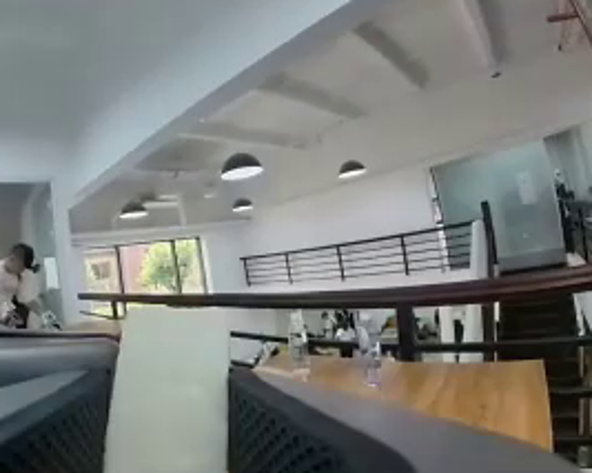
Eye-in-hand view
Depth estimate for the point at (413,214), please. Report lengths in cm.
627.1
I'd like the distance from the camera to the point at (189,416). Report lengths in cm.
8.6
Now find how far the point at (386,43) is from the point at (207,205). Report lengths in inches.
179.9
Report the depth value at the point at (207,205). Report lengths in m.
7.002
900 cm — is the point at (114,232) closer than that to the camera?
yes
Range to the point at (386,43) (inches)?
172.3
